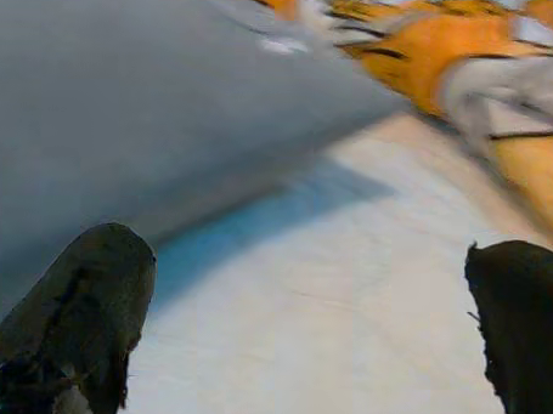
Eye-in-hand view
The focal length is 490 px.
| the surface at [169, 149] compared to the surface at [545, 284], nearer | The surface at [545, 284]. |
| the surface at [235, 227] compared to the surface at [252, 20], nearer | The surface at [252, 20]. |
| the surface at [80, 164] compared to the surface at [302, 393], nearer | The surface at [80, 164]. |
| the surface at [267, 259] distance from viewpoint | 336 mm. |
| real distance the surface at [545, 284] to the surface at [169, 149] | 196 mm. |
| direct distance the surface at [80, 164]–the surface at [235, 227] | 150 mm. |
